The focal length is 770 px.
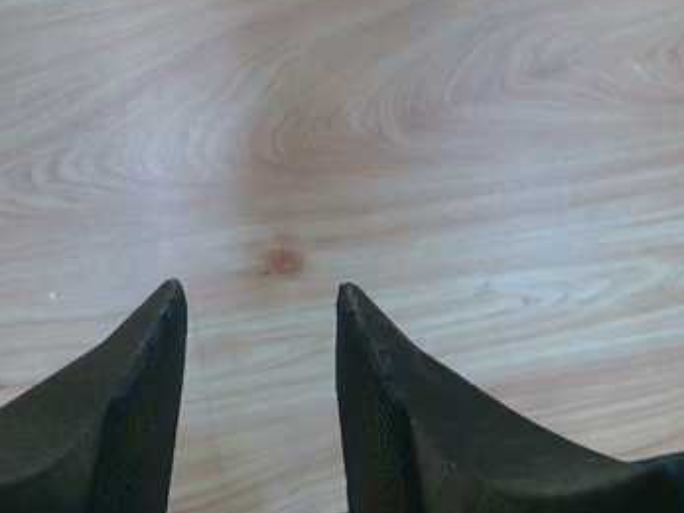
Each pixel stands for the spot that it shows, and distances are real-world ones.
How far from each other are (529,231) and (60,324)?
0.636 ft

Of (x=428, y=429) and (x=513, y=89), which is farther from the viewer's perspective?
(x=513, y=89)

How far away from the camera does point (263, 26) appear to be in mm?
286

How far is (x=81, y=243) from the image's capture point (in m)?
0.30

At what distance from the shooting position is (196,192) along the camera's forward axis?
0.30 meters

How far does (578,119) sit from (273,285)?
137 mm

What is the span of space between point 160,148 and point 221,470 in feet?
0.46

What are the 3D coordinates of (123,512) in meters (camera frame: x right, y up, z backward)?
(-0.023, -0.027, -0.082)

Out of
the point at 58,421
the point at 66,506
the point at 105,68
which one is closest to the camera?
the point at 66,506

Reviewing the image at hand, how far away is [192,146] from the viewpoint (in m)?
0.29

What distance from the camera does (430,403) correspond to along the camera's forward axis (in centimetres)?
9.2

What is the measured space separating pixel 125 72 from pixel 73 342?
0.369 feet

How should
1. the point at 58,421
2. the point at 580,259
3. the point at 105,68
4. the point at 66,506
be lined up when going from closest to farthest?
the point at 66,506 < the point at 58,421 < the point at 105,68 < the point at 580,259

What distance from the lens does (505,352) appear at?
1.082 ft

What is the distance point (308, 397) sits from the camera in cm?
32.7

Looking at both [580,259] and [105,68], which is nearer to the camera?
[105,68]

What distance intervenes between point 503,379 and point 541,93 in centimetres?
11.9

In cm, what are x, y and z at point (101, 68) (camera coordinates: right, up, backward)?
(-9.2, 7.2, -28.3)

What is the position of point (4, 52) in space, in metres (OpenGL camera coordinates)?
(-0.129, 0.078, -0.278)

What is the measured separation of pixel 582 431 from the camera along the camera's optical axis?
34.3cm

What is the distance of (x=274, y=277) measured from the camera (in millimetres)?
312

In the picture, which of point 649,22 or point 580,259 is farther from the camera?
point 580,259

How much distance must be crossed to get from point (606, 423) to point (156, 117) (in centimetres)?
22.7
